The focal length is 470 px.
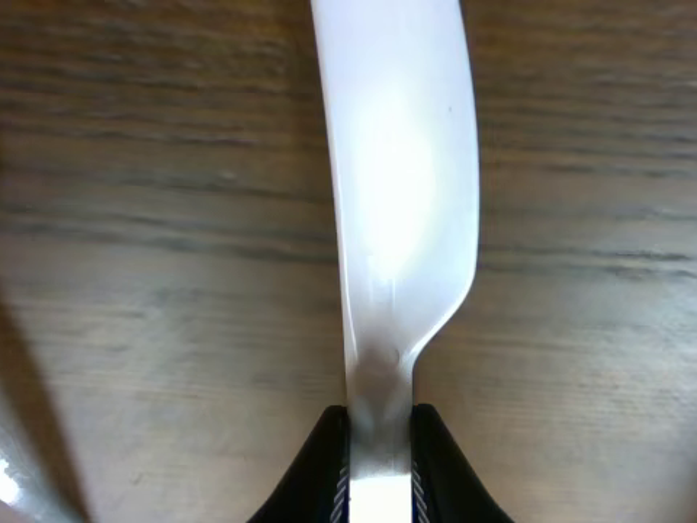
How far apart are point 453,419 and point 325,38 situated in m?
0.078

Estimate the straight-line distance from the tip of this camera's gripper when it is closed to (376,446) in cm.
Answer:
0.4

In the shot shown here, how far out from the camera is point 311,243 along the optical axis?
8.2cm

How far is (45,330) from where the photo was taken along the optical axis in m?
0.096

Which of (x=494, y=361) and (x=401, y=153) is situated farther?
(x=494, y=361)

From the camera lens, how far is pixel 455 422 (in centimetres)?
10.0

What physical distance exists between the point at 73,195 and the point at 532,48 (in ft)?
0.248

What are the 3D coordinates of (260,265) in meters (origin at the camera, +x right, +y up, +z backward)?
(-0.015, -0.001, -0.085)

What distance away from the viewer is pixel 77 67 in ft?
0.232

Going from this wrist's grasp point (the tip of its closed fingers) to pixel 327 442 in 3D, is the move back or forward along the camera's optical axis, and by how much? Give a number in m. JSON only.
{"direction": "back", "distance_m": 0.019}

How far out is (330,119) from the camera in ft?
0.232

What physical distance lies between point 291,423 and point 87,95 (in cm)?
7.3

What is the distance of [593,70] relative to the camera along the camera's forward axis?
64 millimetres

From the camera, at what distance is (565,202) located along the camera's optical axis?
7.4 cm

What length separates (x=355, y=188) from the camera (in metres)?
0.075

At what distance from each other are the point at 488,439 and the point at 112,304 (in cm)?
8.2

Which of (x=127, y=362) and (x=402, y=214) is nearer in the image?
(x=402, y=214)

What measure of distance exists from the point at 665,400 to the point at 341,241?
0.076 metres

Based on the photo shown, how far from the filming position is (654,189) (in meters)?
0.072

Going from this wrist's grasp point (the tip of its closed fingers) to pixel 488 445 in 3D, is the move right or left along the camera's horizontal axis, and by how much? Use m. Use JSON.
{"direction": "right", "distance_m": 0.025}

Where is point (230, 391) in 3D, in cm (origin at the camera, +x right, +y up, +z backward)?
(-2.5, -2.7, -10.1)

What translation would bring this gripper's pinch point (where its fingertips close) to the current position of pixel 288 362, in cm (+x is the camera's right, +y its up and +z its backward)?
(-1.9, 1.4, -0.1)

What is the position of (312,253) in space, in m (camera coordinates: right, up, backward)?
(-0.006, 0.001, -0.083)

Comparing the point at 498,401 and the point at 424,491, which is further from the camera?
the point at 498,401

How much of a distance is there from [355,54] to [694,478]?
120 mm
